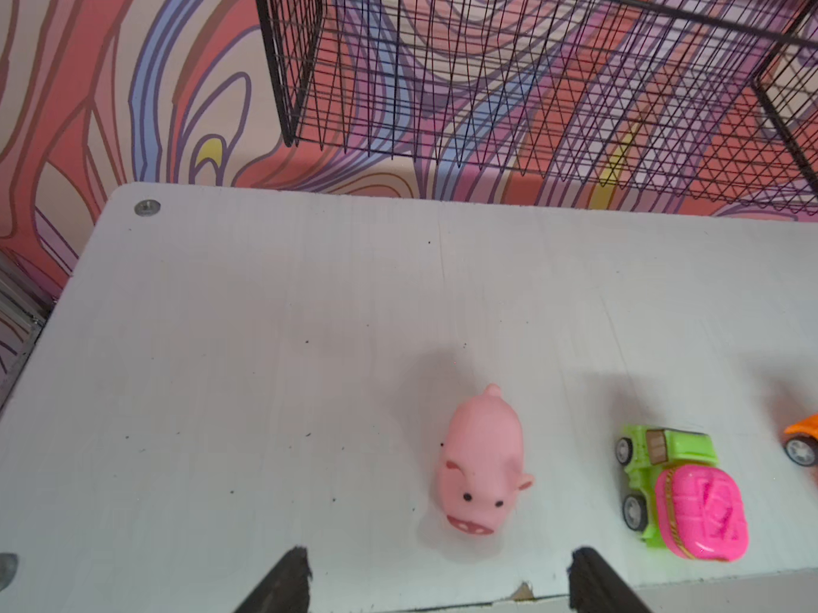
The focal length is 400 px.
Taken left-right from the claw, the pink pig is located 1.4 cm right.
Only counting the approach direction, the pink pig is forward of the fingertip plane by 4.5 cm.
